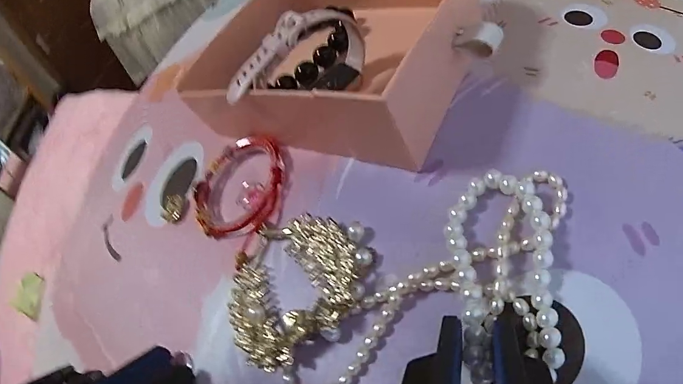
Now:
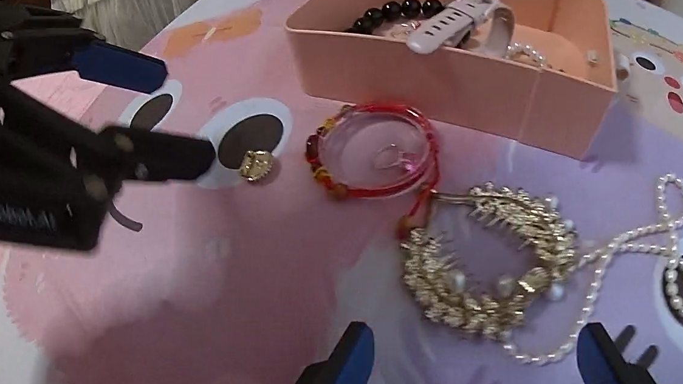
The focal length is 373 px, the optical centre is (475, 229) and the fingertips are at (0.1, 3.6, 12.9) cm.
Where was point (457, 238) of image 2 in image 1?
[275, 270]
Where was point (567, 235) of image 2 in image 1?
[357, 271]
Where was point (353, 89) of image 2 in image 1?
[239, 127]
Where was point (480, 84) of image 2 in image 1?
[288, 116]
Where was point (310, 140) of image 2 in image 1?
[199, 185]
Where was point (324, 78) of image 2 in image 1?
[218, 122]
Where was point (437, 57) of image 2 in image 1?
[248, 102]
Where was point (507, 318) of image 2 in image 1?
[279, 353]
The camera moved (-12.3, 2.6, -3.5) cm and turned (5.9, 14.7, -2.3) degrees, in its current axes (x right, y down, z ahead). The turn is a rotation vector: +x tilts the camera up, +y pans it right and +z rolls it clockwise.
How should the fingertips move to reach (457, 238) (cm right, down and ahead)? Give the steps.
Same point in image 1: (275, 270)
Lens distortion: too large to triangulate
Depth by eye ≈ 15.9 cm
Right of the camera = (x - centre x) · depth / focal length = (457 - 475) · 15.9 / 373 = -0.8 cm
Down from the camera = (y - centre y) · depth / focal length = (238 - 229) · 15.9 / 373 = 0.4 cm
Offset = (right, down, depth) - fingertips = (-0.8, 0.4, 15.9) - (0.1, 3.6, 12.9) = (-0.9, -3.2, 3.0) cm
Between the fingers? no
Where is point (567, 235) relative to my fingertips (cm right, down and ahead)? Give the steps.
Same point in image 1: (357, 271)
Lens distortion: small
Corrected for the turn = (357, 271) rotated by (-5.9, -14.7, 2.3) degrees = (233, 311)
Disparity in x = 233 - 567 = -334 px
Pixels from centre = 233 - 475 = -242 px
Depth = (focal length · move right - pixels from centre · move ahead) / disparity = (373 · (-12.3) - (-242) · (-3.5)) / (-334) = (-4587.9 - 847) / (-334) = -5434.9 / (-334) = 16.3 cm
Right of the camera = (x - centre x) · depth / focal length = (567 - 475) · 16.3 / 373 = 4.0 cm
Down from the camera = (y - centre y) · depth / focal length = (235 - 229) · 16.3 / 373 = 0.3 cm
Offset = (right, down, depth) - fingertips = (4.0, 0.3, 16.3) - (0.1, 3.6, 12.9) = (3.9, -3.3, 3.4) cm
Between the fingers? no
